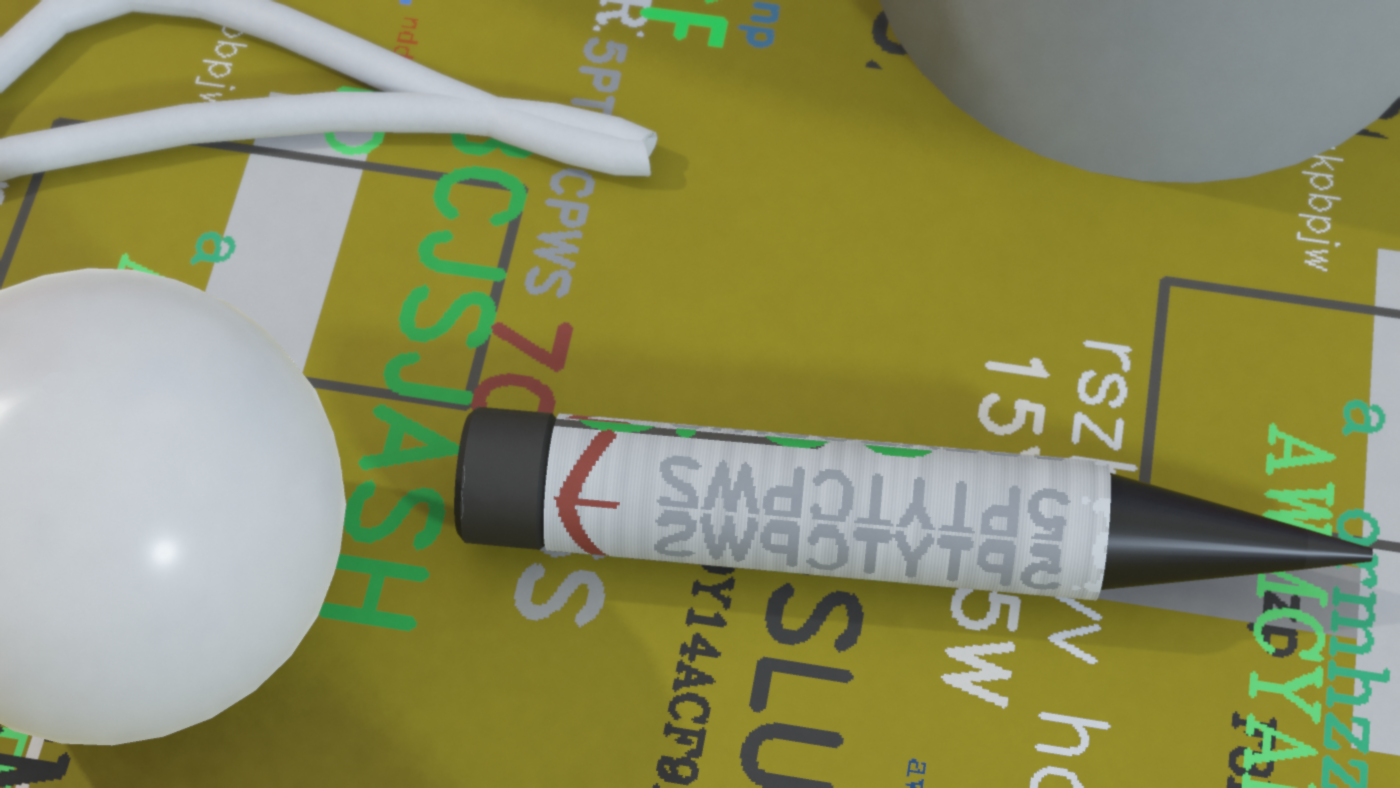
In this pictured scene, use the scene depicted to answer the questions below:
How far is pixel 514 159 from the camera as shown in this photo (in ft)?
1.24

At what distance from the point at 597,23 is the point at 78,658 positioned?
0.14m

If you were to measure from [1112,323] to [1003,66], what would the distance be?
3.9 cm

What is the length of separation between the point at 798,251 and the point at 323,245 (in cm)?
6.7

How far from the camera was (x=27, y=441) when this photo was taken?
0.29 metres

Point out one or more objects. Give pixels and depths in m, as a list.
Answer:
- ball (152,506): 0.289 m

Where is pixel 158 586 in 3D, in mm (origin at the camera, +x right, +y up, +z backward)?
(-60, -21, -291)

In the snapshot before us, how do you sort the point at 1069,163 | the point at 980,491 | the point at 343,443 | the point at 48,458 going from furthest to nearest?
the point at 1069,163, the point at 343,443, the point at 980,491, the point at 48,458

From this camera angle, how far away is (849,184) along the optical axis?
0.37m

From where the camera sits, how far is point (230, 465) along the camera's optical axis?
0.29 meters

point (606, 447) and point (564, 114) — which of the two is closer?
point (606, 447)

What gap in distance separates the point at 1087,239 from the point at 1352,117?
4.2cm

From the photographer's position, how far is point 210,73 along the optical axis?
0.39 meters

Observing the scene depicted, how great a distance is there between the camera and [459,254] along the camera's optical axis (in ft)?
1.21

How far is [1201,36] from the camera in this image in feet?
1.14

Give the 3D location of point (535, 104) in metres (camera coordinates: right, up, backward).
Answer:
(-0.023, 0.041, -0.375)

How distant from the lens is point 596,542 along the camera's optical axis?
333 millimetres

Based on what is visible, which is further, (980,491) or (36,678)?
(980,491)
